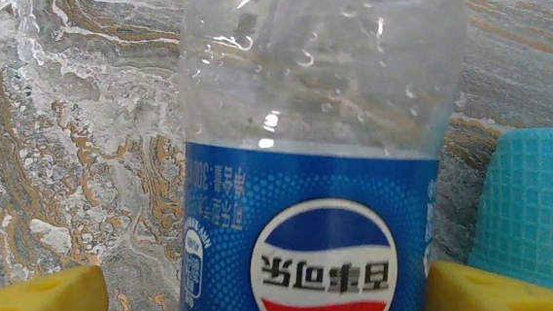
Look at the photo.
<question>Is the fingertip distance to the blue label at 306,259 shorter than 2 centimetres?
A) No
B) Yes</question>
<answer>A) No</answer>
